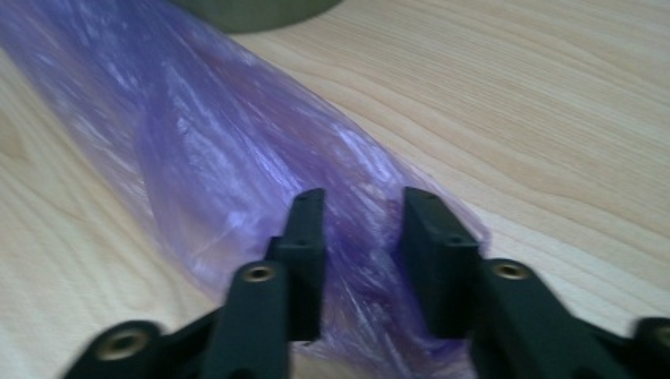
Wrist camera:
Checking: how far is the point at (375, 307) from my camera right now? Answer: 9.2 centimetres
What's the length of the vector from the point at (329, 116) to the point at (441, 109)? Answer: 5.5 centimetres
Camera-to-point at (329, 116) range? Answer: 16.6 centimetres
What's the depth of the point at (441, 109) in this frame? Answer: 16.8 centimetres
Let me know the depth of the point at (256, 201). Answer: 12.5 centimetres
